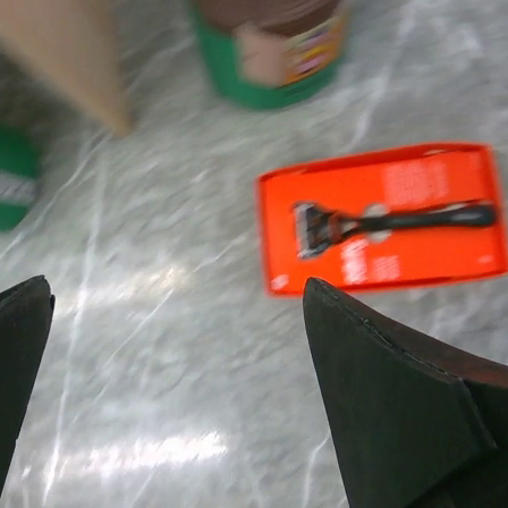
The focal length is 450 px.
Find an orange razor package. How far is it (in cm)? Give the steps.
Position in the image: (405, 218)
Opposite edges: (261, 237), (502, 205)
Apparent size = √((502 − 261)² + (237 − 205)²) = 243 px
Actual size ≈ 17.3 cm
Distance = focal length × actual size / apparent size = 450 × 17.3 / 243 = 32.0 cm
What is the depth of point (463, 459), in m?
0.061
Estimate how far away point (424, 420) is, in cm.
7.0
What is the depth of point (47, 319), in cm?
14.5
